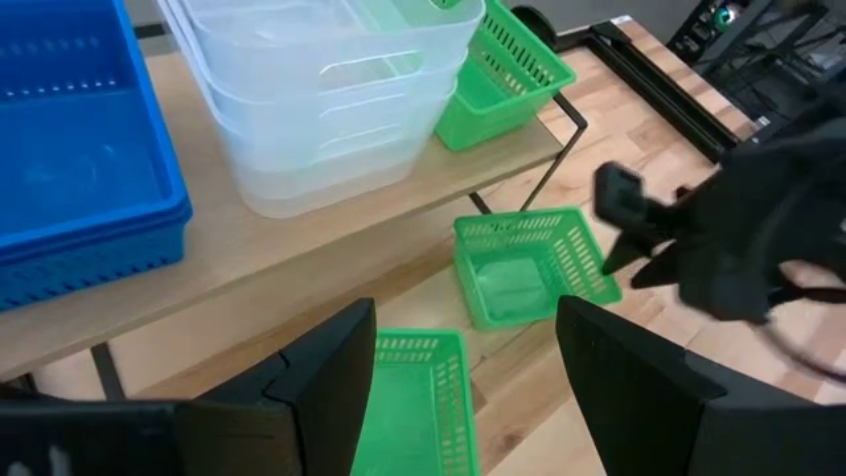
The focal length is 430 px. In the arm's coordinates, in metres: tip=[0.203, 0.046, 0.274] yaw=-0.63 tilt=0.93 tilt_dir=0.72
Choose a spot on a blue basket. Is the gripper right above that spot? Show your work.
Blue basket: at (62, 154)
Where the gripper would land: (341, 444)
Error right in the picture ≈ -0.187 m
Error up in the picture ≈ 0.126 m
Picture right, in the arm's axes = (cos(yaw), sin(yaw)) = (cos(-0.63), sin(-0.63)) = (0.808, -0.589)
Picture up, in the arm's axes = (-sin(yaw), cos(yaw)) = (0.589, 0.808)
Move = error right * picture right + error up * picture up = -0.187 * (0.808, -0.589) + 0.126 * (0.589, 0.808) = (-0.077, 0.212) m
Target = tip + move = (0.203, 0.046) + (-0.077, 0.212) = (0.126, 0.258) m
Length of the move = sqrt((-0.077)^2 + 0.212^2) = 0.226 m
Lined up (within 0.02 m)? 0.226 >= 0.02, so no
